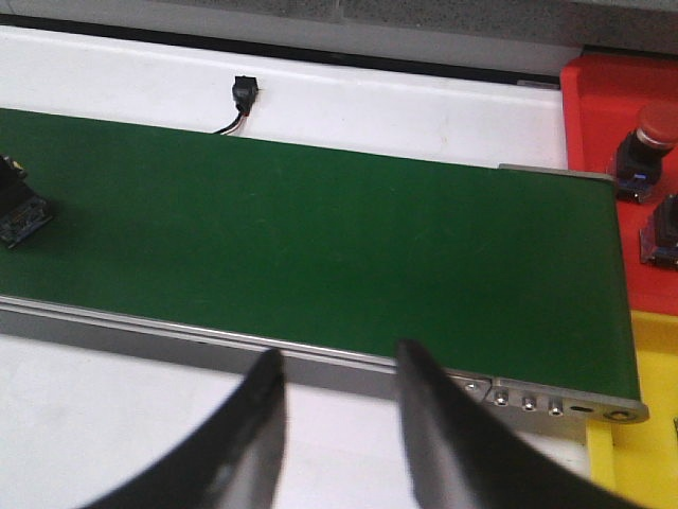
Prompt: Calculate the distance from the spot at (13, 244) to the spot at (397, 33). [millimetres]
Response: 363 mm

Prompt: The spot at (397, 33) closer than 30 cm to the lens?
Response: no

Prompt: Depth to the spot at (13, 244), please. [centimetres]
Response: 34.1 cm

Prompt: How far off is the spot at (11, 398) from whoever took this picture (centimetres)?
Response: 35.5 cm

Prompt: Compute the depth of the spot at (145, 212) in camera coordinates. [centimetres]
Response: 35.5 cm

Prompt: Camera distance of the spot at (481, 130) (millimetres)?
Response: 471 mm

